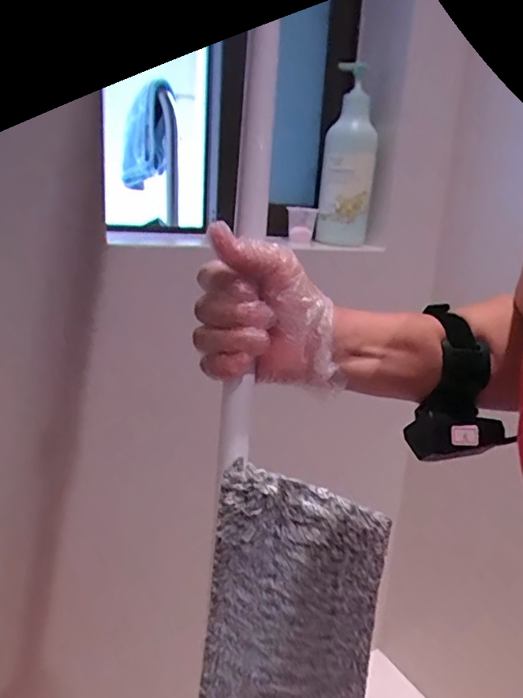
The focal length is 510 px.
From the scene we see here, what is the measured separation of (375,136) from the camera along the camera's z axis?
917mm

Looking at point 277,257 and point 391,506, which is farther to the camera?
point 391,506

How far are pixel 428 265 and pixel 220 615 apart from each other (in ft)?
2.799

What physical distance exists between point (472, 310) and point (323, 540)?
0.685ft

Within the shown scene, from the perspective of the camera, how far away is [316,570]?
318mm

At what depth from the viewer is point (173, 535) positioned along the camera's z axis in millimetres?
996

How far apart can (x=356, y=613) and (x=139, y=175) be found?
1054 millimetres

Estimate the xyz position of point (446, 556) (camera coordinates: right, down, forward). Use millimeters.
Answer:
(391, 437, 1080)

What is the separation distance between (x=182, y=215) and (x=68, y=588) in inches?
28.96

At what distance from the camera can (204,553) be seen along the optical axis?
1037mm

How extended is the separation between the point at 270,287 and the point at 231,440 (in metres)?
0.110

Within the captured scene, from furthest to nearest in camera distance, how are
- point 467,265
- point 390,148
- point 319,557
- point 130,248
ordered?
point 467,265
point 390,148
point 130,248
point 319,557

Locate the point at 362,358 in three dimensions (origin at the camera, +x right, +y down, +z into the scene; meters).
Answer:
(0.071, 0.006, 0.360)

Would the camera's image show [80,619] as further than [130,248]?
Yes

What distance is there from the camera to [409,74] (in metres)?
0.865

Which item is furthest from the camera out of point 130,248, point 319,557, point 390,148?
point 390,148

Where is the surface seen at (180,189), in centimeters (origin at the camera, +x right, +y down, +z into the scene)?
(-16.6, -32.6, 105.6)

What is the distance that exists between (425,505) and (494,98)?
0.819 metres

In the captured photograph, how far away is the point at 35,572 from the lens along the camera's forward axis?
85.4 centimetres

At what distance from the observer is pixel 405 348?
368 mm

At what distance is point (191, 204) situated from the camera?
109.7 cm

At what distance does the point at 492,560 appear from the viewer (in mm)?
1079

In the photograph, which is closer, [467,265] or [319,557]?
[319,557]
